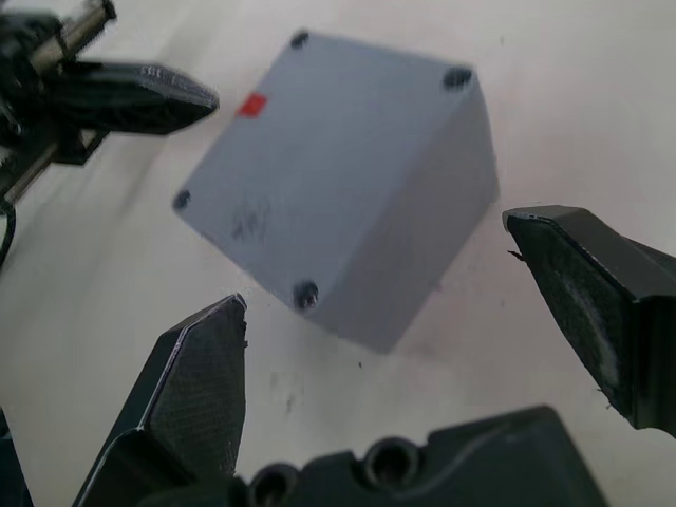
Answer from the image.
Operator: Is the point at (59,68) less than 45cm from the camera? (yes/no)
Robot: Yes
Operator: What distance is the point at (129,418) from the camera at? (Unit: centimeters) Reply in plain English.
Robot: Its depth is about 6.5cm.
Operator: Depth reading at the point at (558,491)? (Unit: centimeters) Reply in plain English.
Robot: About 4.2cm.
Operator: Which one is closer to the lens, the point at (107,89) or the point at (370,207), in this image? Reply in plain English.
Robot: The point at (370,207) is in front.
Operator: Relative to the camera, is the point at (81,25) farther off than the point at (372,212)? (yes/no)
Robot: Yes
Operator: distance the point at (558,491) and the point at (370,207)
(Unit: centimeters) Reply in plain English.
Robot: They're about 6.9cm apart.
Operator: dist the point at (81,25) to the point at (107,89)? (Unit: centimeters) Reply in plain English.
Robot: 5.0cm or so.
